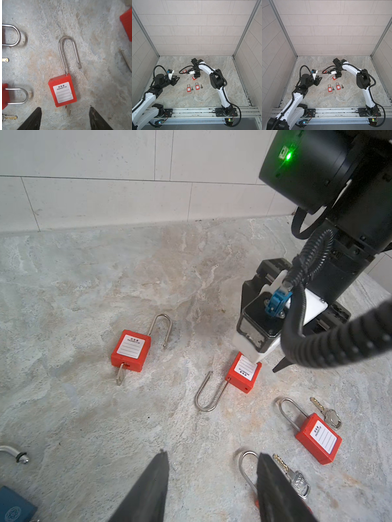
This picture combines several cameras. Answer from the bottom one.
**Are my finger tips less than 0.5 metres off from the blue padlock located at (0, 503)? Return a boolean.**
true

